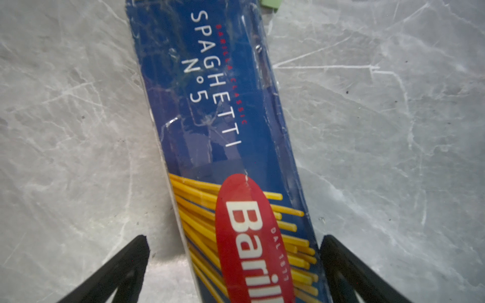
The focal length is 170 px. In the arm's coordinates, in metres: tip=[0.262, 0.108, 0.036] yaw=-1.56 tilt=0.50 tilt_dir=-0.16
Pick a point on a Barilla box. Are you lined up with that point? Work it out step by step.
Barilla box: at (245, 223)
Spot straight below the gripper: (234, 243)
Gap right in the image ≈ 0.004 m
Gap up in the image ≈ 0.015 m
Image right, in the arm's axes = (cos(yaw), sin(yaw)) = (cos(-1.56), sin(-1.56)) = (0.011, -1.000)
Image up, in the arm's axes = (-sin(yaw), cos(yaw)) = (1.000, 0.011)
Move = gap right * image right + gap up * image up = 0.004 * (0.011, -1.000) + 0.015 * (1.000, 0.011) = (0.015, -0.004) m
Target = tip + move = (0.262, 0.108) + (0.015, -0.004) = (0.277, 0.104) m
Length of the move = sqrt(0.015^2 + (-0.004)^2) = 0.016 m
Lined up (within 0.02 m)? 0.016 < 0.02, so yes
